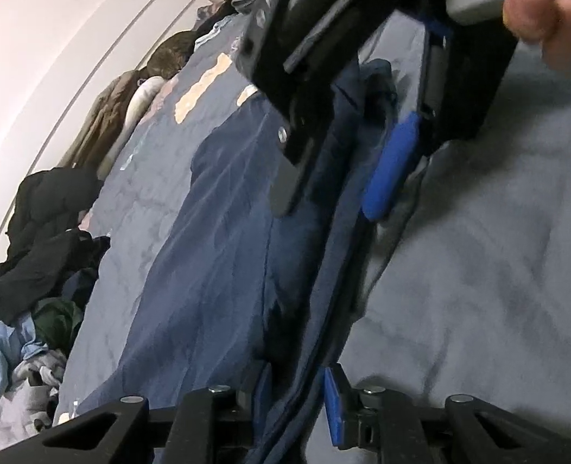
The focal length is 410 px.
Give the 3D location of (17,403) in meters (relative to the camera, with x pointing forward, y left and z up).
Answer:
(0.550, 0.473, -0.284)

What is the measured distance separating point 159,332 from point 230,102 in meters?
0.430

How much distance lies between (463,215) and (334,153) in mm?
80

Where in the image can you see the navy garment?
(201,262)

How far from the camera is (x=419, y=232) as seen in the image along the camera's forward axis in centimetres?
19.3

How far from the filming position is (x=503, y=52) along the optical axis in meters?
0.150

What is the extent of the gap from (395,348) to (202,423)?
0.109 metres

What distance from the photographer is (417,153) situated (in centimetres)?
18.1

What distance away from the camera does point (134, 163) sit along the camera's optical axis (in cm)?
101.3

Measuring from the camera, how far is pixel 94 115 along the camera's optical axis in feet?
4.622

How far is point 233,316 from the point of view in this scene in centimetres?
21.1

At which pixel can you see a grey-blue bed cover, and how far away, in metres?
(559, 268), 0.127 metres

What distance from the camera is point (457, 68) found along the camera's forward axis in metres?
0.158

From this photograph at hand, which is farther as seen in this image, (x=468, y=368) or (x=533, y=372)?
(x=468, y=368)

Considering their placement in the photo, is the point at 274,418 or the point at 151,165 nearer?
the point at 274,418

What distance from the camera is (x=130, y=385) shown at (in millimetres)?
252

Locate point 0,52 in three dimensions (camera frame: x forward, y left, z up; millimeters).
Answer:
(1395, 1303, 865)

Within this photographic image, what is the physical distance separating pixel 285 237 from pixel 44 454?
15.9 centimetres

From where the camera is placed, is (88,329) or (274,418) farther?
(88,329)
